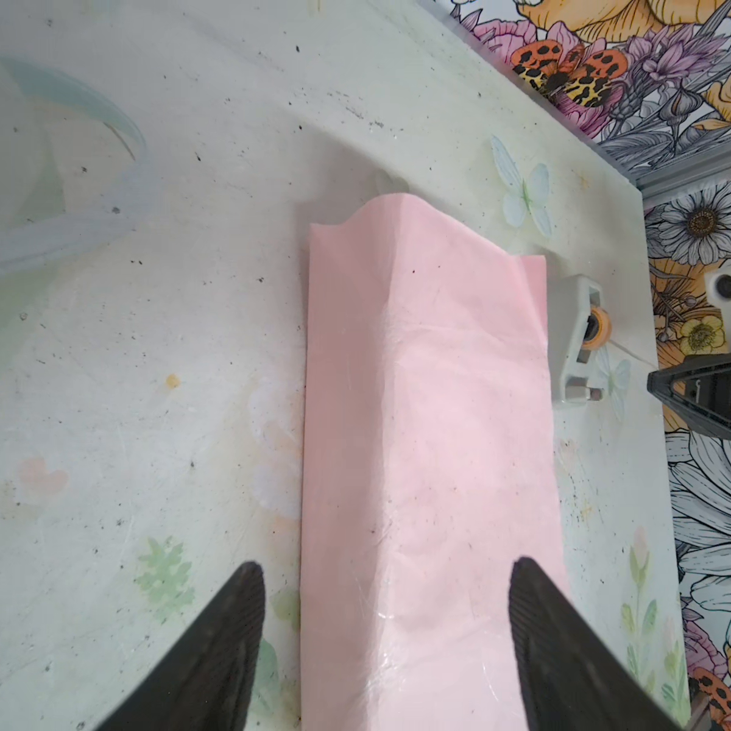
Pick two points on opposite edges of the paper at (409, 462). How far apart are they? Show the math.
Real size: about 15.1 cm
Edge pixels: (303, 462), (554, 462)
Size in the image = 554 - 303 = 251 px
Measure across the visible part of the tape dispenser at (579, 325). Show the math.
Real size: about 11.0 cm
Edge pixels: (579, 275), (579, 401)
Size in the image = 401 - 275 = 126 px
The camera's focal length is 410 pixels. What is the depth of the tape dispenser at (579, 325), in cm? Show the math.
Distance = focal length * real size / size in the image = 410 * 11.0 / 126 = 35.8 cm
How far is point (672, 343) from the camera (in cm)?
66.8
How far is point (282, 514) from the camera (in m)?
0.226
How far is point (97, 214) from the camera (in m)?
0.188
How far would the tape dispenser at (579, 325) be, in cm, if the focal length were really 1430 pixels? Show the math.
Distance = focal length * real size / size in the image = 1430 * 11.0 / 126 = 124.8 cm
